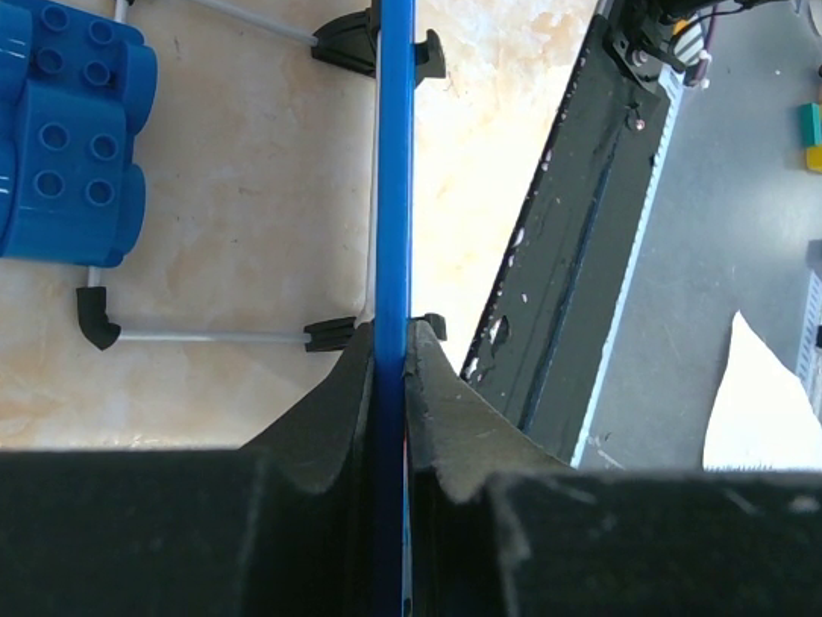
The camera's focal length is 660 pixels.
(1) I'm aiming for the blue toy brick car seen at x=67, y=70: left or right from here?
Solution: left
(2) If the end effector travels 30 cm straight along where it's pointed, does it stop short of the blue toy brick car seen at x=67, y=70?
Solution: No.
